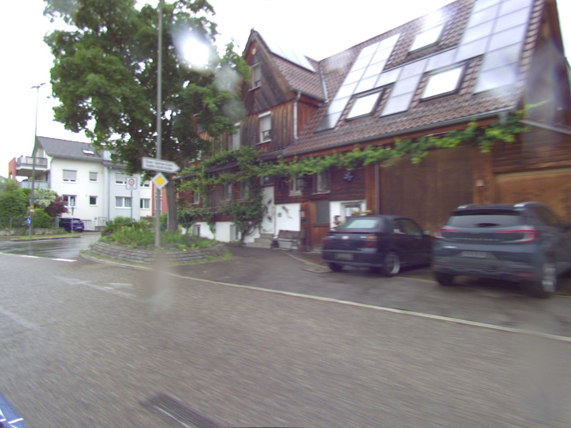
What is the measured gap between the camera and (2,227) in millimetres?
29970

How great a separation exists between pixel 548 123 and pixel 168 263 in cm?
1021

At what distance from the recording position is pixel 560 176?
895 cm

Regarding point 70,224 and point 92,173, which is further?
point 92,173

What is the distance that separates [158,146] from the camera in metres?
13.9

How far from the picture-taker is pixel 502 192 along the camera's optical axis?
386 inches

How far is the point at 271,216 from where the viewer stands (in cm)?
1613

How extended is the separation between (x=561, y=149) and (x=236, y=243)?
12.9m

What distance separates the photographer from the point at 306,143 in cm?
1444

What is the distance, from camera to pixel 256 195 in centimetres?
1631

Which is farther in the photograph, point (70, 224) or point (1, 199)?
point (70, 224)

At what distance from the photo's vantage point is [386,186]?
12.1 metres

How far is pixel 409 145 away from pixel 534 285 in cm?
628

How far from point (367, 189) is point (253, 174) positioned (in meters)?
5.50

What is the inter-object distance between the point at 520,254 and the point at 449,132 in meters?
5.34

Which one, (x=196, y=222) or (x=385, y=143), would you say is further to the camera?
(x=196, y=222)

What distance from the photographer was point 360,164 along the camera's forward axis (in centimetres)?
1244

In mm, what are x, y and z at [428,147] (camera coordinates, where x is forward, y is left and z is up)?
(10656, -4188, 1906)

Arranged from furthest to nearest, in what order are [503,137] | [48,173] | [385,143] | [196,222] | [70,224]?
[48,173] > [70,224] > [196,222] > [385,143] > [503,137]

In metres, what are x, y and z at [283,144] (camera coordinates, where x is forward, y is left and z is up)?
(15.29, 0.10, 2.89)

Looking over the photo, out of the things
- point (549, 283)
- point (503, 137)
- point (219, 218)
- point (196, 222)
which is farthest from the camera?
point (196, 222)

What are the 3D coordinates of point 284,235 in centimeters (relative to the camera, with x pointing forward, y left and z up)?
(1521, 8, -88)

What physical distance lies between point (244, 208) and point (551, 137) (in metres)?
11.2
